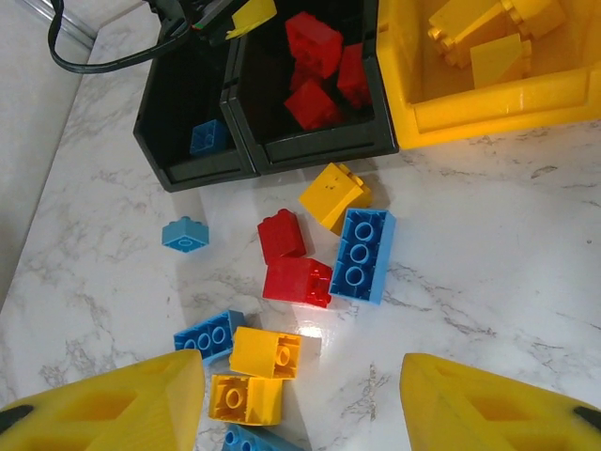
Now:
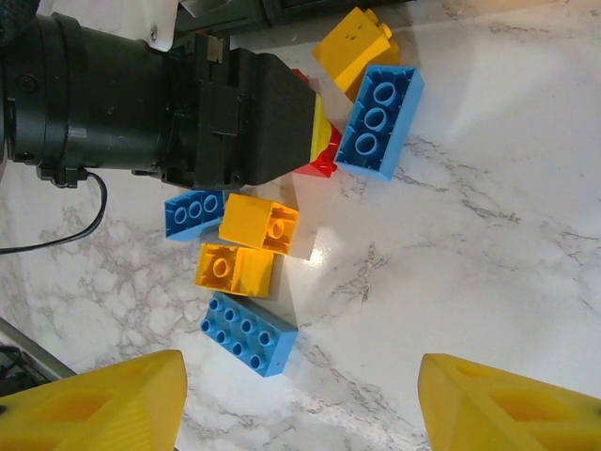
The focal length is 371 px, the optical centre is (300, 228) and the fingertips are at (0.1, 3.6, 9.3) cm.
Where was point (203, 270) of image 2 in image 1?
[216, 402]
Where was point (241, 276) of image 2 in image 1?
[254, 406]
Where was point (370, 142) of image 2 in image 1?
[358, 274]
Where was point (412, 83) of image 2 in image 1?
[386, 222]
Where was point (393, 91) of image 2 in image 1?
[371, 229]
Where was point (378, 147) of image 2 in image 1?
[366, 278]
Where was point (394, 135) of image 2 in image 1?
[378, 266]
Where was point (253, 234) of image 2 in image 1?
[262, 364]
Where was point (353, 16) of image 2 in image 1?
[329, 170]
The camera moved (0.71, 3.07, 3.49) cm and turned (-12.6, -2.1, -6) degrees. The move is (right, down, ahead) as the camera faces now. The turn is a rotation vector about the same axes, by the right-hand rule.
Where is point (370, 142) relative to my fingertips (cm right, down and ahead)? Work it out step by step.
In image 1: (358, 274)
Lens distortion: small
Without the rotation = (358, 274) rotated by (12.6, 2.1, 6) degrees = (371, 199)
Shift in y = 199 - 142 = 57 px
Pixels from centre = 199 - 228 = -29 px
Depth = (focal length · move down - pixels from centre · move ahead) / shift = (371 · 3.07 - (-29) · 3.49) / 57 = (1138.97 - (-101.21)) / 57 = 1240.18 / 57 = 21.8 cm
Right of the camera = (x - centre x) · depth / focal length = (370 - 300) · 21.8 / 371 = 4.1 cm
Down from the camera = (y - centre y) · depth / focal length = (142 - 228) · 21.8 / 371 = -5.1 cm
Offset = (right, down, depth) - fingertips = (4.1, -5.1, 21.8) - (0.1, 3.6, 9.3) = (4.0, -8.7, 12.5) cm
Would closing now pinch that exact spot? no
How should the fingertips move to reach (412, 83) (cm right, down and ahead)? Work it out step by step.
In image 1: (386, 222)
Lens distortion: small
Without the rotation = (386, 222) rotated by (12.6, 2.1, 6) degrees = (407, 149)
Shift in y = 149 - 83 = 66 px
Pixels from centre = 149 - 228 = -79 px
Depth = (focal length · move down - pixels from centre · move ahead) / shift = (371 · 3.07 - (-79) · 3.49) / 66 = (1138.97 - (-275.71)) / 66 = 1414.68 / 66 = 21.4 cm
Right of the camera = (x - centre x) · depth / focal length = (412 - 300) · 21.4 / 371 = 6.5 cm
Down from the camera = (y - centre y) · depth / focal length = (83 - 228) · 21.4 / 371 = -8.4 cm
Offset = (right, down, depth) - fingertips = (6.5, -8.4, 21.4) - (0.1, 3.6, 9.3) = (6.4, -12.0, 12.1) cm
Would closing now pinch that exact spot? no
